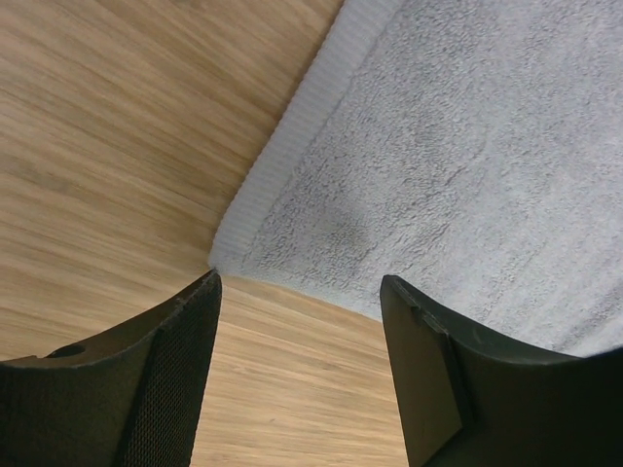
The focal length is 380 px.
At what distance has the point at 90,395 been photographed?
58mm

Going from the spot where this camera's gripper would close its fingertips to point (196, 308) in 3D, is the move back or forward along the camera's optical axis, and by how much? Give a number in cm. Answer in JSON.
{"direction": "back", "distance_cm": 3.5}

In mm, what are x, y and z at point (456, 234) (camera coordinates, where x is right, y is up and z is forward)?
(69, 0, 184)

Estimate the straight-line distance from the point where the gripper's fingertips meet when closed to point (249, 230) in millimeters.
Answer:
29

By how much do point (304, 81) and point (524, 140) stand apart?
0.10 meters

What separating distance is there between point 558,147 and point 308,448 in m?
0.22

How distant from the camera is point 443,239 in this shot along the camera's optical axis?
18.3 cm

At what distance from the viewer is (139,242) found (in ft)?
0.45

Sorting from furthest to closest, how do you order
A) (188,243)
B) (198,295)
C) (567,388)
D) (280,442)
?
1. (280,442)
2. (188,243)
3. (198,295)
4. (567,388)

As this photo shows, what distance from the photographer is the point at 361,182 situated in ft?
0.51

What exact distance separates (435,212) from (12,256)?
16.4cm

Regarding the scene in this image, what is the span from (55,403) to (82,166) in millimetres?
91

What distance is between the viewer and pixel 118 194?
12.7 cm

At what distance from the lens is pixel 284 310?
0.18 meters

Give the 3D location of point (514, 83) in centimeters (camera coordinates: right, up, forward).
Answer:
(8.1, 6.2, 15.3)

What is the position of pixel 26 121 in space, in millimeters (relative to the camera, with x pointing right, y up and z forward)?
(-83, 33, 109)

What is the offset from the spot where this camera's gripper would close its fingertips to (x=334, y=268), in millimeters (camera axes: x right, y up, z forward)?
(13, 4, 23)

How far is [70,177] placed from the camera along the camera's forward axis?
120 millimetres

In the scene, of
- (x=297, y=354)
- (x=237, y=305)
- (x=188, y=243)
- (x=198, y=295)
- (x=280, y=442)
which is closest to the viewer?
(x=198, y=295)

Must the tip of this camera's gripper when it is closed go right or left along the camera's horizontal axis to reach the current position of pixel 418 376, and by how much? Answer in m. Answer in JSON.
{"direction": "right", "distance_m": 0.032}

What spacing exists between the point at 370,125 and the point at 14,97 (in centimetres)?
11.2

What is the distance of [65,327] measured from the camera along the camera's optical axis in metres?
0.14

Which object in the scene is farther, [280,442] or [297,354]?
[280,442]

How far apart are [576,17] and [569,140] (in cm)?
5.3

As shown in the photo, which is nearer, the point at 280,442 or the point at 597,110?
the point at 597,110

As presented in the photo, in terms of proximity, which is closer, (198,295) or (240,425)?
(198,295)

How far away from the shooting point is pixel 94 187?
12.4 cm
